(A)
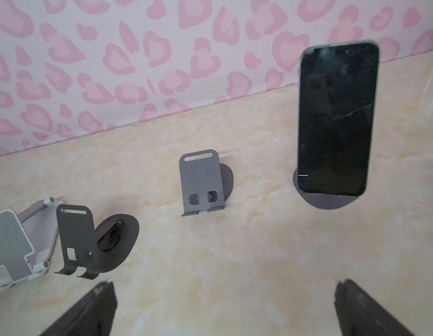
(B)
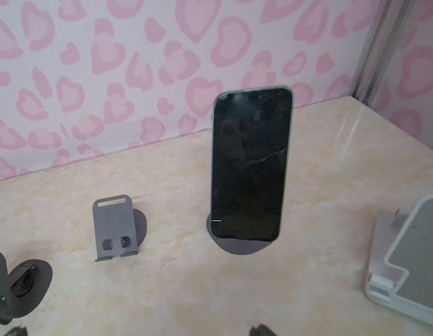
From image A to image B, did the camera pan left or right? right
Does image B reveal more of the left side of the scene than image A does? no
